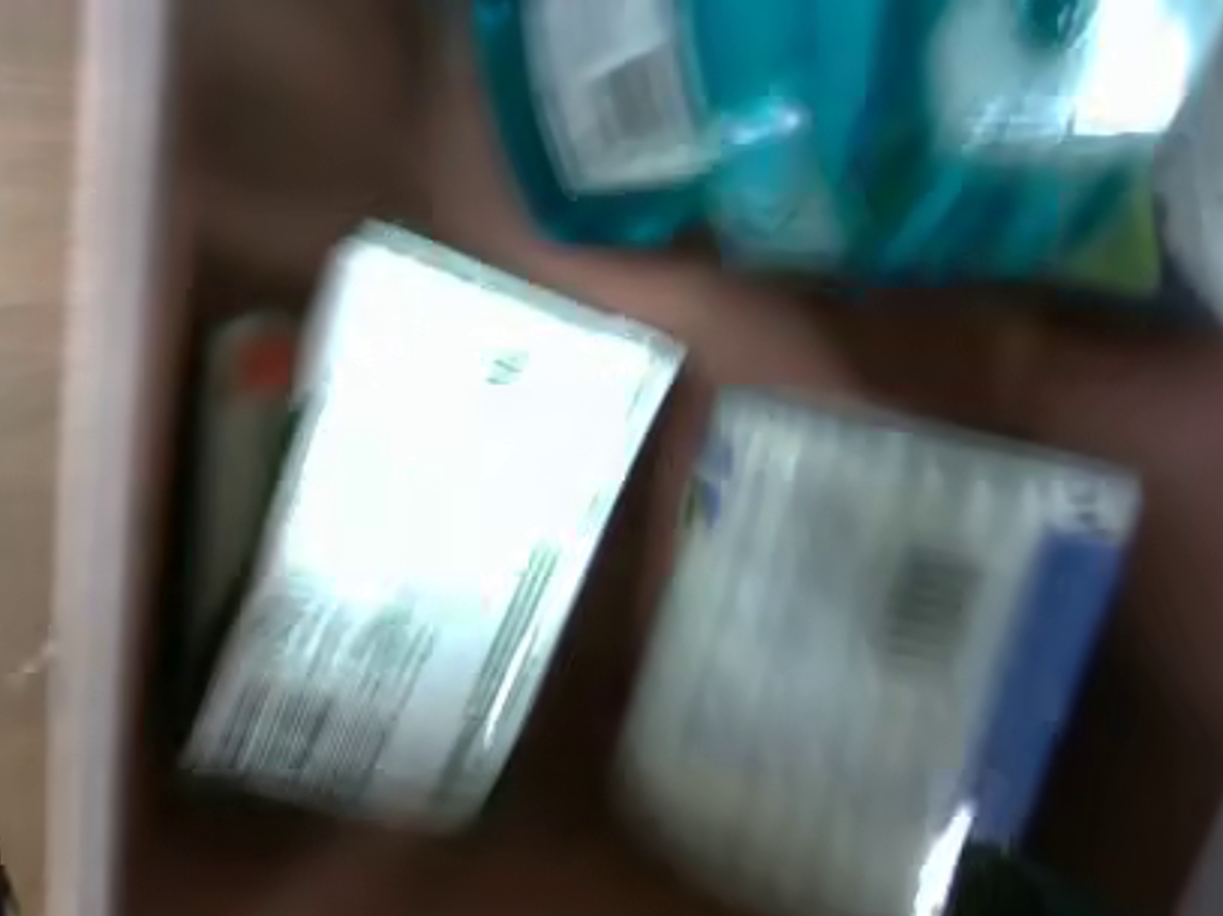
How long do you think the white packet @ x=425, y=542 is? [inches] Measured along its longest side, the white packet @ x=425, y=542 is about 3.6 inches.
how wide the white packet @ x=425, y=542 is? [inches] The width of the white packet @ x=425, y=542 is 2.0 inches.
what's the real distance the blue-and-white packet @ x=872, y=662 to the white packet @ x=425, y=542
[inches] As the crow flies, the blue-and-white packet @ x=872, y=662 to the white packet @ x=425, y=542 is 3.1 inches.
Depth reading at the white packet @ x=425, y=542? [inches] From the lens, the white packet @ x=425, y=542 is about 6.0 inches away.
